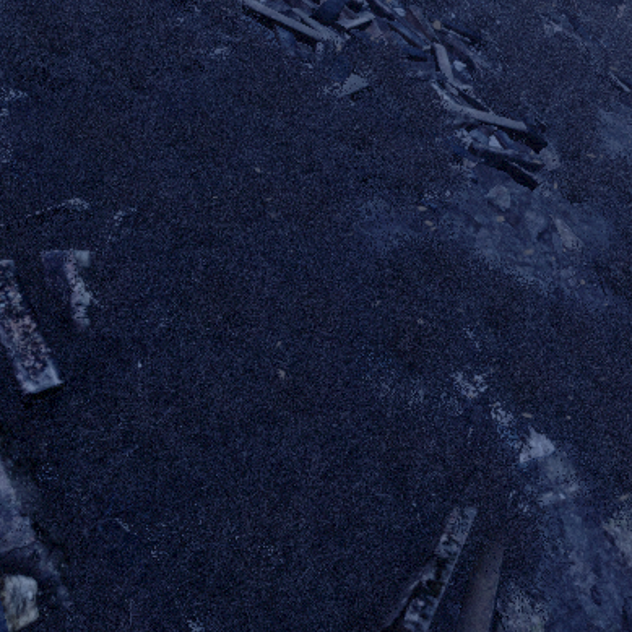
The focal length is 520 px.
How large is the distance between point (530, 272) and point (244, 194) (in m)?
3.23

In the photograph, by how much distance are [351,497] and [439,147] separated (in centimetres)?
421

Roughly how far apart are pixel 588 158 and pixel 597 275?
7.45 feet

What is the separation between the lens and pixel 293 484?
3156mm

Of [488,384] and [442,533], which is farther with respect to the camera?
[488,384]

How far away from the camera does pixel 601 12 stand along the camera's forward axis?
38.2 feet

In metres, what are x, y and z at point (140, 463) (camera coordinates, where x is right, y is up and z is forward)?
(-0.91, -0.80, 2.86)

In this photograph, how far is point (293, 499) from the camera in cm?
307

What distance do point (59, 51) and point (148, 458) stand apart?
3.83 metres

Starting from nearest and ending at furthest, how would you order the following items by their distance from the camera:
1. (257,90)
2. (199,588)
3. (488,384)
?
(199,588), (488,384), (257,90)

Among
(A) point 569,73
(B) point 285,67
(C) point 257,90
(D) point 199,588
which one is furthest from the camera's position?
(A) point 569,73

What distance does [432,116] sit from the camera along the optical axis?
6.28 m

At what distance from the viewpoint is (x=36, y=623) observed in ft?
7.79

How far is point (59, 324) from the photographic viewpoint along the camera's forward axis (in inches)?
130

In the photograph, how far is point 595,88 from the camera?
30.1 feet

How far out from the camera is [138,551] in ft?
8.85

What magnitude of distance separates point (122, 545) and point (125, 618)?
390mm

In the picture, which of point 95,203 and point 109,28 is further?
point 109,28

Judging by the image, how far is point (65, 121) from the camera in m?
4.28

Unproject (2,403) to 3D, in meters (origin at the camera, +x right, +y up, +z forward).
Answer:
(-1.64, -0.49, 3.01)

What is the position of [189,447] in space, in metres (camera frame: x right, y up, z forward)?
(-0.73, -0.79, 3.15)

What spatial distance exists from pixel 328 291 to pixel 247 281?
69 centimetres

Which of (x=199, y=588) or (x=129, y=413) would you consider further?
(x=129, y=413)
